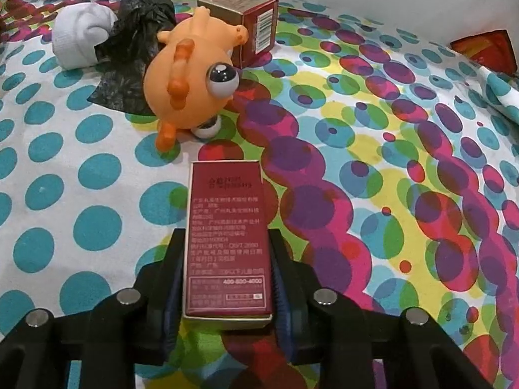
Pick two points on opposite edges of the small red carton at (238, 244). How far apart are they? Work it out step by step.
Physical span ≈ 2.7 cm
Endpoints: (186, 244), (268, 244)
Span in the image = 268 - 186 = 82 px
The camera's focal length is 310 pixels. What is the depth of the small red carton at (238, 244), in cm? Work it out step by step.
Depth = focal length × physical span / span in the image = 310 × 2.7 / 82 = 10.2 cm
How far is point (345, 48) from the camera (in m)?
0.237
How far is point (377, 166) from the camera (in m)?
0.157
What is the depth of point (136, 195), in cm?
14.6
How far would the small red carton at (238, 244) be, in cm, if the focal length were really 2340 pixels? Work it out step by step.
Depth = focal length × physical span / span in the image = 2340 × 2.7 / 82 = 77.0 cm
